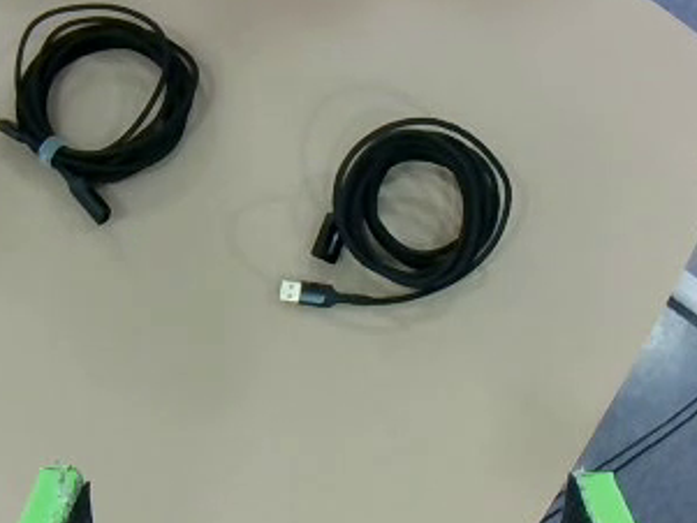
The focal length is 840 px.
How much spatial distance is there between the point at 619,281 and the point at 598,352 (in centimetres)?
5.3

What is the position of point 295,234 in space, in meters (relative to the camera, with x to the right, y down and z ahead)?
(-0.034, -0.017, 0.543)

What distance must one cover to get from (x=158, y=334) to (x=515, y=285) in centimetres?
23.4

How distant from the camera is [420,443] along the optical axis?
1.703 ft

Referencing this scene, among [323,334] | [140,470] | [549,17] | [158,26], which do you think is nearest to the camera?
[140,470]

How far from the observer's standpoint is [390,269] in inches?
20.75

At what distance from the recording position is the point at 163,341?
51.7 centimetres

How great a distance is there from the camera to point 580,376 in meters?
0.541

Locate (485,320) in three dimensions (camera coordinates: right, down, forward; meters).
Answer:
(0.089, 0.038, 0.543)

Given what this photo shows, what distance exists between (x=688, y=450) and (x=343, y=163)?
118.9cm

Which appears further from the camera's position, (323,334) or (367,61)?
(367,61)

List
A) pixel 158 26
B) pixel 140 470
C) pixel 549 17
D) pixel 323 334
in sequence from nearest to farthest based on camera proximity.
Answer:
pixel 140 470, pixel 323 334, pixel 158 26, pixel 549 17

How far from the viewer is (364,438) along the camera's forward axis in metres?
0.516

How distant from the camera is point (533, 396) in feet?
1.752

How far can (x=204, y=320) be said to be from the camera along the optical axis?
20.60 inches

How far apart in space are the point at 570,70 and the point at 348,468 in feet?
1.070

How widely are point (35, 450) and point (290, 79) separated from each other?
29.9 cm

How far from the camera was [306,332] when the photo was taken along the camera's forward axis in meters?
0.529

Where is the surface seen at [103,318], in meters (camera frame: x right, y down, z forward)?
(-0.155, 0.036, 0.516)

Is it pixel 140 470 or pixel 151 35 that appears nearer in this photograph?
pixel 140 470

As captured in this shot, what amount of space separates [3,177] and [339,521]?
31.5cm

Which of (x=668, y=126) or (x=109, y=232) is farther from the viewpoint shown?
(x=668, y=126)

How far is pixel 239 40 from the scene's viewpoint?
22.58 inches
